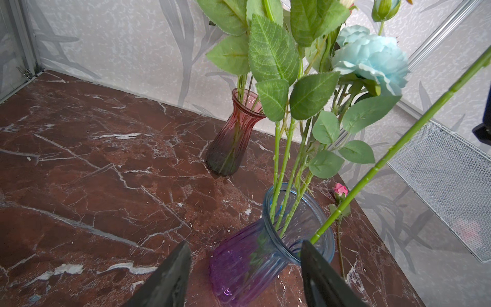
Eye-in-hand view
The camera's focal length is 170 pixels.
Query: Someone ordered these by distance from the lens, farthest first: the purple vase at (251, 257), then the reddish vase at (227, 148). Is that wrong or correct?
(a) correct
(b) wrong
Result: (b) wrong
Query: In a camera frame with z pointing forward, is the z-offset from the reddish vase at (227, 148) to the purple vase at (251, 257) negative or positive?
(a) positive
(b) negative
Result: (b) negative
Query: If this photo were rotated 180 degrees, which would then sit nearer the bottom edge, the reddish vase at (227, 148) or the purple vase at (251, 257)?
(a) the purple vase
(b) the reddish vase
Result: (b) the reddish vase
